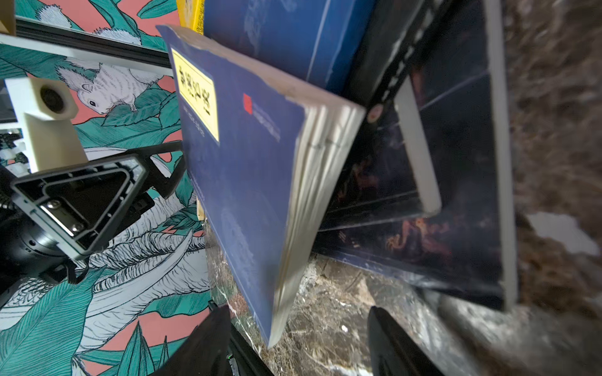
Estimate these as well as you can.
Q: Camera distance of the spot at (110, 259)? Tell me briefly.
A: Looks like 53.8 centimeters.
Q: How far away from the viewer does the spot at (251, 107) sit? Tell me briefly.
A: The spot at (251, 107) sits about 7.6 centimeters away.
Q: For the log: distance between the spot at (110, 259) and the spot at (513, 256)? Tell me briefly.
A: Looks like 73.7 centimeters.
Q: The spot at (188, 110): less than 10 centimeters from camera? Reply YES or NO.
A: NO.
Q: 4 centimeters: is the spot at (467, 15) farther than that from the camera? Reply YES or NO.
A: YES.
